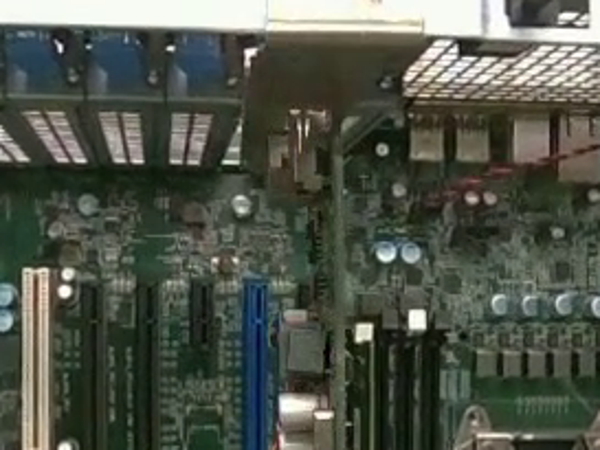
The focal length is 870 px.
**Question:** Range to pixel (407,205)? Report lengths in mm.
**Answer:** about 344mm

**Question:** depth of pixel (407,110)
Report lengths in mm.
**Answer:** about 324mm

**Question:** Pixel (361,170): more than 200mm from the lens or not? Write 1 for yes and 0 for no.
**Answer:** 1

**Question:** From where this photo was taken, how far away is pixel (108,242)? Report lengths in mm.
**Answer:** about 326mm

**Question:** Between pixel (565,7) and pixel (407,110), how far is it? Report lengths in mm.
**Answer:** about 124mm

**Question:** Quick check: how far is pixel (108,242) from pixel (407,205)? Report lengths in mm.
**Answer:** about 116mm

